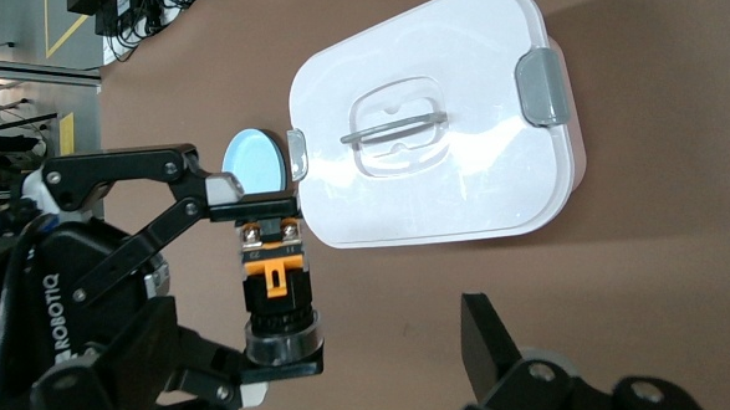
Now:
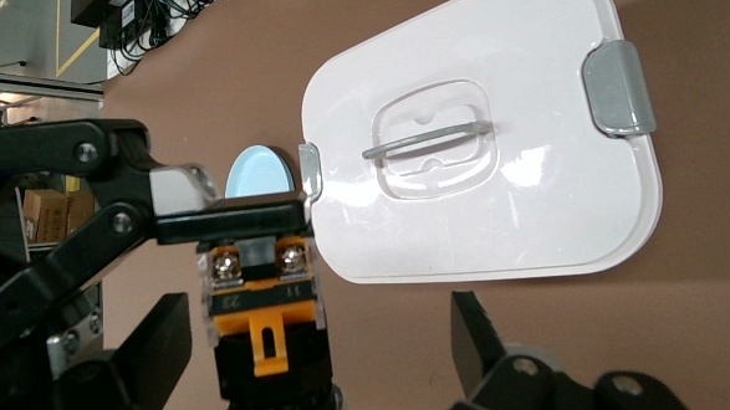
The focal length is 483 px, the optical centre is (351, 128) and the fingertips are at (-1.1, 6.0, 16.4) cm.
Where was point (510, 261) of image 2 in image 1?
[459, 227]
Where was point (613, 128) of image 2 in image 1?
[537, 119]
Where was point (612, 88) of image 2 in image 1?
[536, 87]
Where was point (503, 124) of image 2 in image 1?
[454, 115]
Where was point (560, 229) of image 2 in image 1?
[496, 200]
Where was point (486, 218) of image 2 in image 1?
[441, 192]
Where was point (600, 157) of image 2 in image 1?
[527, 142]
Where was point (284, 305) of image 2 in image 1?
[284, 257]
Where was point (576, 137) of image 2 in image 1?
[510, 126]
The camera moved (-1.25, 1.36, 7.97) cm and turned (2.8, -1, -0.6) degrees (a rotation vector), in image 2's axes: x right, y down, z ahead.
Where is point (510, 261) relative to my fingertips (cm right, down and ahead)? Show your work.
In image 1: (459, 227)
Lens distortion: small
With the camera's turn undone = (459, 227) rotated by (-2.8, 1, 0.6) degrees = (468, 254)
Parallax in x = 468 − 510 = -42 px
Pixels from centre = 468 − 351 = 117 px
Depth = (focal length × move right − pixels from centre × move ahead) / parallax = (483 × (-1.25) − 117 × 7.97) / (-42) = (-603.75 − 932.49) / (-42) = -1536.24 / (-42) = 36.6 cm
Right of the camera ≈ 12.2 cm
Down from the camera ≈ 10.2 cm
Offset = (right, down, depth) − fingertips = (12.2, 10.2, 36.6) − (-1.1, 6.0, 16.4) = (13.3, 4.2, 20.2) cm
Is that point where the fingertips would close? no
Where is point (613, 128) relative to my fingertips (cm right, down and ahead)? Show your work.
In image 1: (537, 119)
Lens distortion: small
With the camera's turn undone = (537, 119) rotated by (-2.8, 1, 0.6) degrees = (547, 145)
Parallax in x = 547 − 613 = -66 px
Pixels from centre = 547 − 351 = 196 px
Depth = (focal length × move right − pixels from centre × move ahead) / parallax = (483 × (-1.25) − 196 × 7.97) / (-66) = (-603.75 − 1562.12) / (-66) = -2165.87 / (-66) = 32.8 cm
Right of the camera ≈ 18.0 cm
Down from the camera ≈ 0.0 cm
Offset = (right, down, depth) − fingertips = (18.0, 0.0, 32.8) − (-1.1, 6.0, 16.4) = (19.1, -6.0, 16.4) cm
Is that point where the fingertips would close? no
